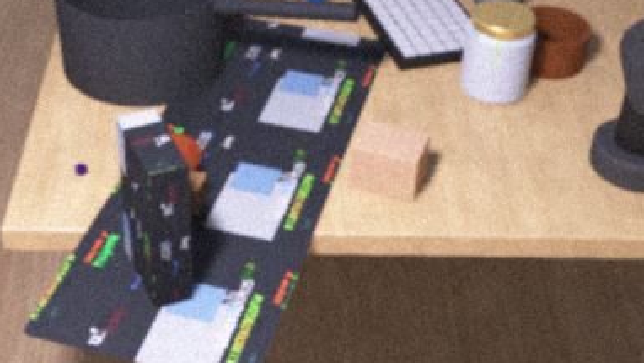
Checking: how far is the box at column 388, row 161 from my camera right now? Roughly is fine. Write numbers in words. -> One hundred eighteen centimetres
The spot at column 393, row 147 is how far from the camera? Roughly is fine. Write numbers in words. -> One hundred nineteen centimetres
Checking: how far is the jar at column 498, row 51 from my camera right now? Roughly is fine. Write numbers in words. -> One hundred thirty centimetres
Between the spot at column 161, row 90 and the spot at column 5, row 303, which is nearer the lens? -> The spot at column 161, row 90
